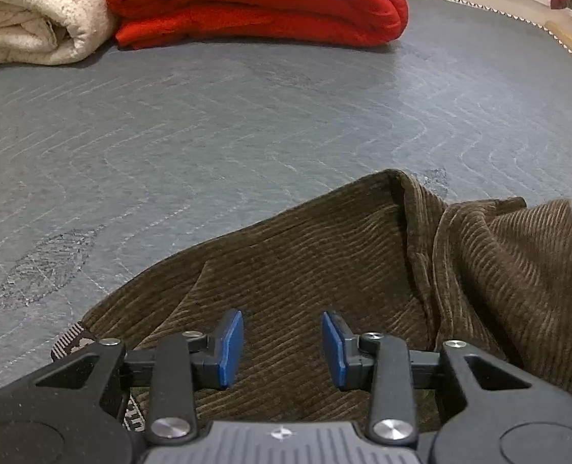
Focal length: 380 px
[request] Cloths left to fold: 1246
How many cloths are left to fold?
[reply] 1246 cloths
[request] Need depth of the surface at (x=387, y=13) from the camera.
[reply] Looking through the camera, the surface at (x=387, y=13) is about 61.2 cm away.
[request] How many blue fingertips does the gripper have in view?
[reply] There are two blue fingertips in view.
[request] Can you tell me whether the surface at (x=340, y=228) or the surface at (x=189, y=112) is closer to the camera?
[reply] Measured from the camera, the closer of the surface at (x=340, y=228) and the surface at (x=189, y=112) is the surface at (x=340, y=228).
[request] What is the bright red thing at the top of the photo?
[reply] It looks like a folded piece of soft red fabric, such as a towel or blanket.
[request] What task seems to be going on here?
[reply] A gripper seems to be handling a piece of brown cloth, perhaps to fold or straighten it.
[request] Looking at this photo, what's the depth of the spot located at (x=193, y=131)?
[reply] Measured from the camera, the spot located at (x=193, y=131) is 48.7 cm away.
